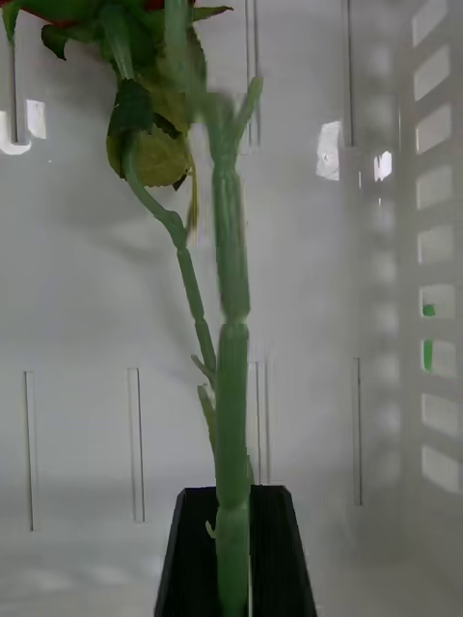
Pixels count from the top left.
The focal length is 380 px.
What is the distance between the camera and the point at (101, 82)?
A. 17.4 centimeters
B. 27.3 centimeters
A.

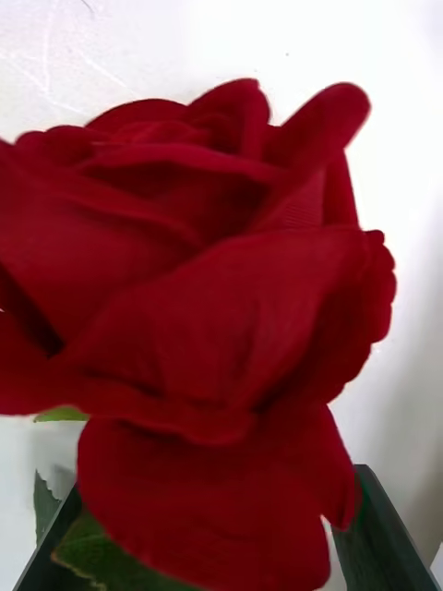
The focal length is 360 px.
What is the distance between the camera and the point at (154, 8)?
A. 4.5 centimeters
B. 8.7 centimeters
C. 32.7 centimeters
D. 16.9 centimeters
B.

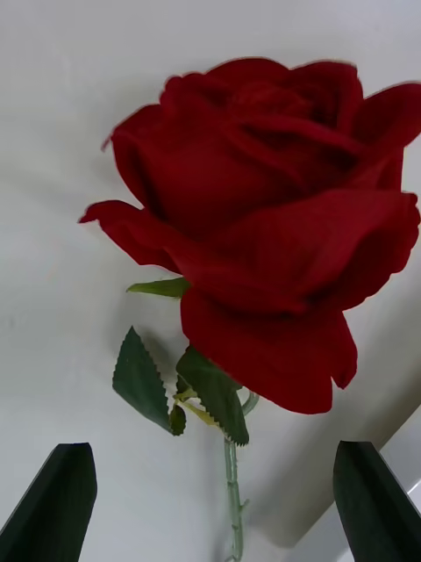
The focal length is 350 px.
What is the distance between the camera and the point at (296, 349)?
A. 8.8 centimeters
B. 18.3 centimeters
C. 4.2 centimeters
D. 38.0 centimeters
A.

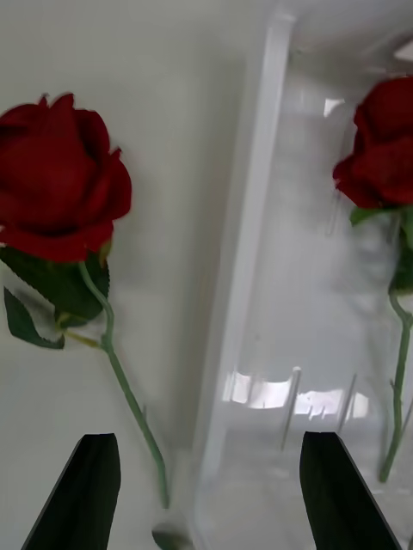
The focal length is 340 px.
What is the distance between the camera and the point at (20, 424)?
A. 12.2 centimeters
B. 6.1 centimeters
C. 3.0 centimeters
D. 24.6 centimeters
D.

